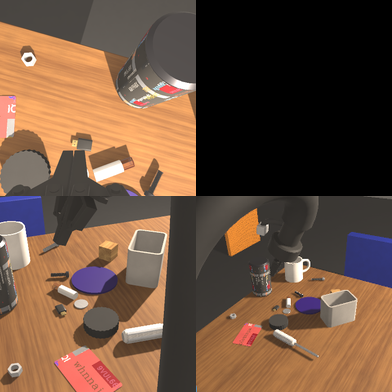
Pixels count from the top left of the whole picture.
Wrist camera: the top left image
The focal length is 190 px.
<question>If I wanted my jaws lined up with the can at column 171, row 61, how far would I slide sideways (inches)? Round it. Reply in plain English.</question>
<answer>The TCP must translate sideways to align with the can at column 171, row 61, by 3in right.</answer>
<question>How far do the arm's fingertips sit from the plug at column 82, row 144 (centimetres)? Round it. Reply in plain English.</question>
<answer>The gap from the gripper tips to the plug at column 82, row 144 is around 13cm.</answer>
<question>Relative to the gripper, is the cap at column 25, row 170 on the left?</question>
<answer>Yes</answer>
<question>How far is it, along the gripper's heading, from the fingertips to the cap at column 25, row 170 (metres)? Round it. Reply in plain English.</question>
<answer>In the pointing direction, the distance still to close between the jaws and the cap at column 25, row 170 is 0.09m.</answer>
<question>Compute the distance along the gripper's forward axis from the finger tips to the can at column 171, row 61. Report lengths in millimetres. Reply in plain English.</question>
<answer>Only counting the approach direction, the can at column 171, row 61 is forward of the fingertip plane by 43mm.</answer>
